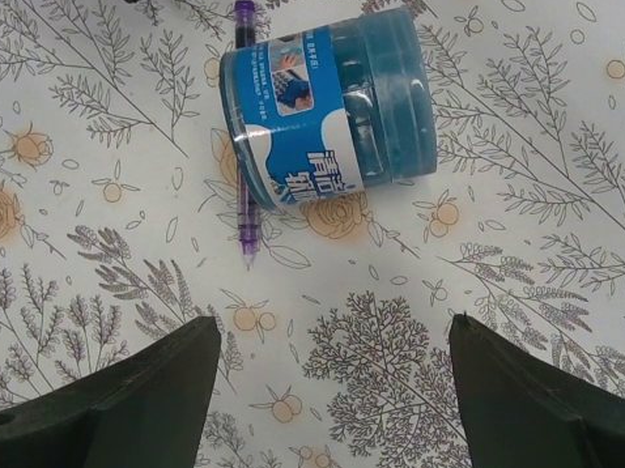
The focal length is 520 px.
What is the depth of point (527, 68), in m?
0.229
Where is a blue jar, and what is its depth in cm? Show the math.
Location: (330, 113)
Edges: (231, 135), (427, 86)
Apparent size = √((427 − 231)² + (135 − 86)²) = 202 px
Physical size ≈ 6.9 cm
Distance from the camera = focal length × physical size / apparent size = 520 × 6.9 / 202 = 17.8 cm
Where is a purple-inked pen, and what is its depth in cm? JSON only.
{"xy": [246, 8], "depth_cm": 23.3}
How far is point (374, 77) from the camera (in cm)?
17.2
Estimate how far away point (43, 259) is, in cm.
25.3
